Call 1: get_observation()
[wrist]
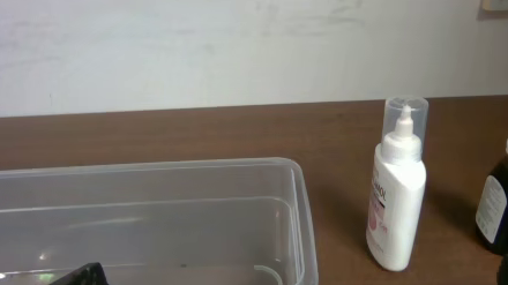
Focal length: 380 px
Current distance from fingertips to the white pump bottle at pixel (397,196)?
About 0.197 m straight-line.
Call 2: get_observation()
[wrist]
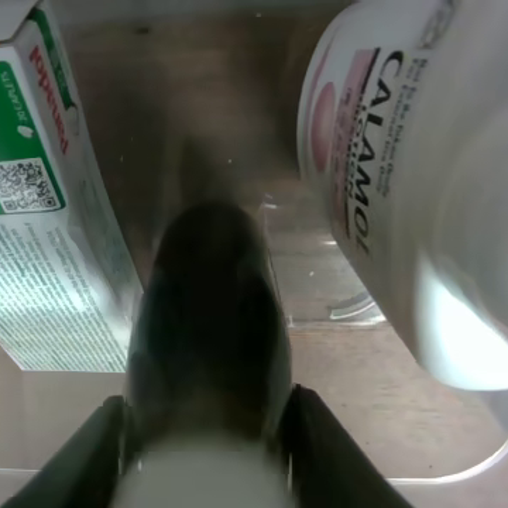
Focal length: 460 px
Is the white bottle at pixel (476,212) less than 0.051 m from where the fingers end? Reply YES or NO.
NO
